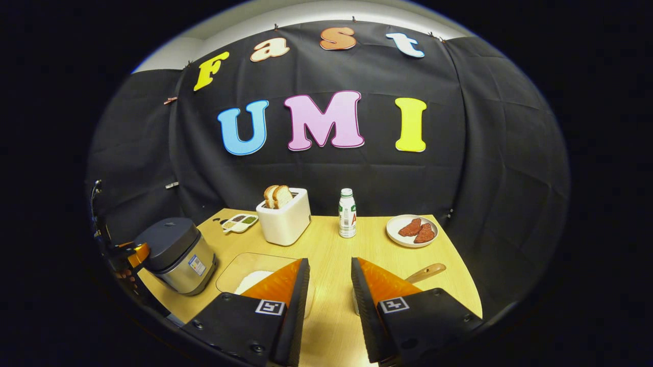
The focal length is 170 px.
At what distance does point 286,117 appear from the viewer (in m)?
0.705

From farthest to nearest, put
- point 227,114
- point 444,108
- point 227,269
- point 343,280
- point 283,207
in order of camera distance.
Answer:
point 227,114 → point 444,108 → point 283,207 → point 343,280 → point 227,269

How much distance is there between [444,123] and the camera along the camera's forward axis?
0.616m

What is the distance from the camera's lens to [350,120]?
0.685m

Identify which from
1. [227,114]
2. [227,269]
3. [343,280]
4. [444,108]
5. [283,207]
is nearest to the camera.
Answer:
[227,269]

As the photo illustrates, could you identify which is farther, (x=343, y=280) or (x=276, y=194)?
(x=276, y=194)

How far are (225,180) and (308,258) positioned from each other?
2.261 ft

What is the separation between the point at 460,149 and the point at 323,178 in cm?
79.1

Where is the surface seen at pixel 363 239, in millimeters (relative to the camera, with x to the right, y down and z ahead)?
(134, 207, 552)

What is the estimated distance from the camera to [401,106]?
62.9 centimetres

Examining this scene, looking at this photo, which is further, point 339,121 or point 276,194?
point 339,121

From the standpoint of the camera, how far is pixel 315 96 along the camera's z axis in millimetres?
659

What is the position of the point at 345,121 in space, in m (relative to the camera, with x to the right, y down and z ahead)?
(0.086, -0.350, 0.690)

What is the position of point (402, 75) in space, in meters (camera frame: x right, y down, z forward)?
(0.384, -0.649, 0.564)

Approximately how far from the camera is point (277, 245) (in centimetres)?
54.1

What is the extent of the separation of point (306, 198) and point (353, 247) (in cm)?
28.5

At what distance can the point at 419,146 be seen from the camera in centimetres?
68.2

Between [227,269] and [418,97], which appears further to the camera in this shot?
[418,97]

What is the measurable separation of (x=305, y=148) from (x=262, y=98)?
0.392m

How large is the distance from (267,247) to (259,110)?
0.731m

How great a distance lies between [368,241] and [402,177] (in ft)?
1.353

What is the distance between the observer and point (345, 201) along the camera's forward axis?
0.530 metres

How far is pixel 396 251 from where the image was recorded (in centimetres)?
46.0
